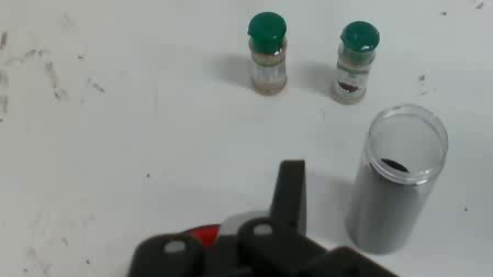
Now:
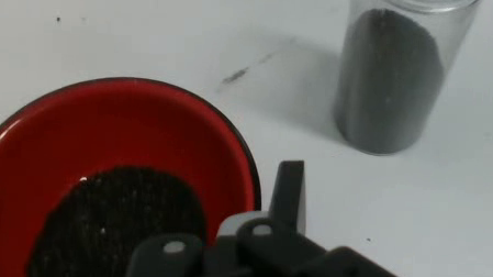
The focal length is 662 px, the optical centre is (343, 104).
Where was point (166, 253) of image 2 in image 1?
on the gripper
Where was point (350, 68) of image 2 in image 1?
[359, 205]
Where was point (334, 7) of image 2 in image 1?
[339, 144]
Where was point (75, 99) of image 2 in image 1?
hidden
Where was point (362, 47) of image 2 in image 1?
[368, 197]
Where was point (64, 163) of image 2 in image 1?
out of view
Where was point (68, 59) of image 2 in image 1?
[159, 204]
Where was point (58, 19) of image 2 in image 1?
[148, 174]
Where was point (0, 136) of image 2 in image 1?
hidden
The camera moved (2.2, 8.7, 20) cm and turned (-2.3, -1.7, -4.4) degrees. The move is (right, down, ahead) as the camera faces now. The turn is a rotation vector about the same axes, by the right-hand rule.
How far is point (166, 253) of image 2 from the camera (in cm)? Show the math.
Match in image 1: it moves with the camera, so can't triangulate
Estimated depth: about 12.7 cm
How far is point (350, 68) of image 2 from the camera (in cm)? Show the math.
Match in image 1: (359, 205)
Lens distortion: small
With the camera's turn undone = (359, 205) rotated by (2.3, 1.7, 4.4) degrees = (372, 180)
Shift in y = 180 - 68 = 112 px
Pixels from centre = 180 - 104 = 76 px
Depth = (focal length * move down - pixels from centre * move ahead) / shift = (662 * 8.7 - 76 * 20) / 112 = (5759.4 - 1520) / 112 = 4239.4 / 112 = 37.9 cm
